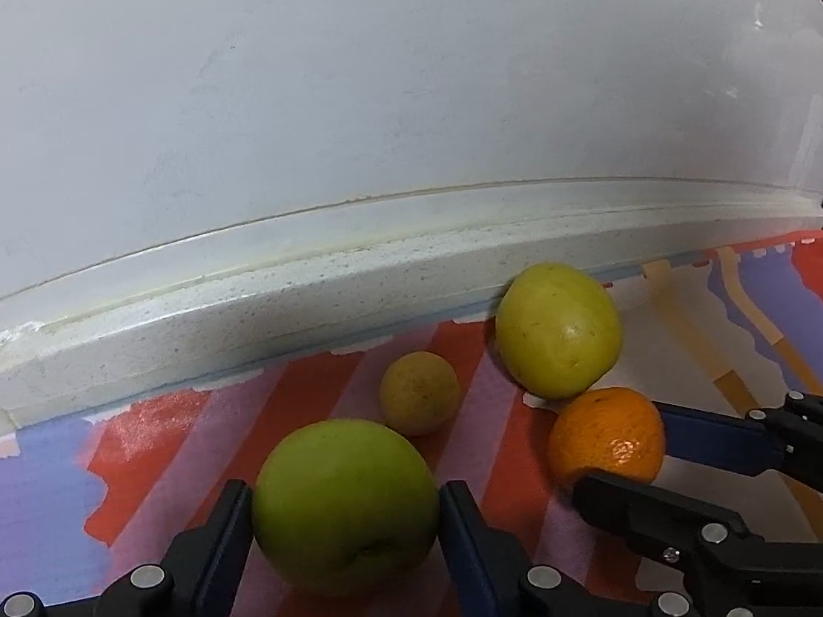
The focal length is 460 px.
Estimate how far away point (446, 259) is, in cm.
16.5
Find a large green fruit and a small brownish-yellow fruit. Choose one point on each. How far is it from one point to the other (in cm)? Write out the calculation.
Large green fruit: pixel (343, 505), depth ~ 9.8 cm
Small brownish-yellow fruit: pixel (417, 391), depth ~ 14.9 cm
Offset across the image ~ 3.4 cm
Depth offset = 14.9 - 9.8 = 5.1 cm
Distance = sqrt(offset across the image**2 + depth offset**2) = sqrt(3.4**2 + 5.1**2) = 6.1 cm
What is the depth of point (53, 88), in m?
0.088
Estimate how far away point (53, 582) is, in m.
0.122
